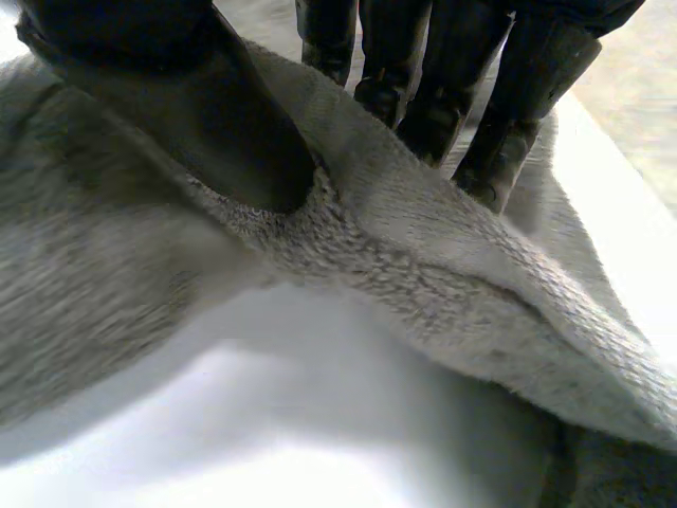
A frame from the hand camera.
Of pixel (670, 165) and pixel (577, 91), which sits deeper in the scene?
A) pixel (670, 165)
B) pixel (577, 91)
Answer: B) pixel (577, 91)
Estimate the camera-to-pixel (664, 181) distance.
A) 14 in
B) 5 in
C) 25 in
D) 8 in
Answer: C) 25 in
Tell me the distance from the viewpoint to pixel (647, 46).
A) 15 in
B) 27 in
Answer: B) 27 in
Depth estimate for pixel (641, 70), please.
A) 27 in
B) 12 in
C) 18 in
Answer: A) 27 in
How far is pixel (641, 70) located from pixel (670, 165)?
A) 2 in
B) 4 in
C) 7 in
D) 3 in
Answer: C) 7 in
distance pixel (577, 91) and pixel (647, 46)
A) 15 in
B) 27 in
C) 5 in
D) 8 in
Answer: C) 5 in
